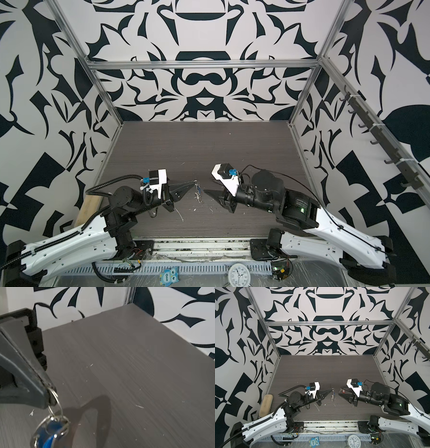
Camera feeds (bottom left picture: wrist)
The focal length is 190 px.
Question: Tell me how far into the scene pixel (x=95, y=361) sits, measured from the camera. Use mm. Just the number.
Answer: 661

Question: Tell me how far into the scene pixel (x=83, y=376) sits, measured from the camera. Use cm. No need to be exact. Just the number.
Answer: 61

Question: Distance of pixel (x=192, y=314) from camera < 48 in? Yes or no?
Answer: yes

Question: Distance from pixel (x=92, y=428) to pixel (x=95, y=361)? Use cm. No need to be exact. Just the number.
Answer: 23

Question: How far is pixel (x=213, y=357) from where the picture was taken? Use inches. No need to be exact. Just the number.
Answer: 31

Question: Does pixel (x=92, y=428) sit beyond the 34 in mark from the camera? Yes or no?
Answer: no

